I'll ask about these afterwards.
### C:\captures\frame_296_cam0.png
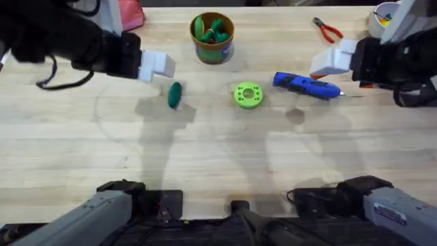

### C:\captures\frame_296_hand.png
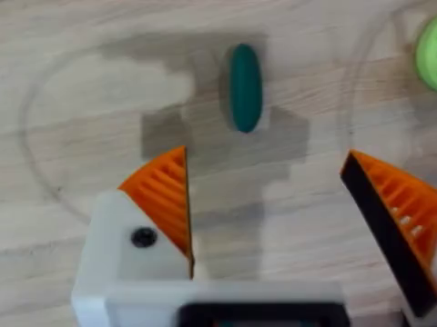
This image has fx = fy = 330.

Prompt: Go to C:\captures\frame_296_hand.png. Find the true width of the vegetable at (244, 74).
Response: 1.3 in.

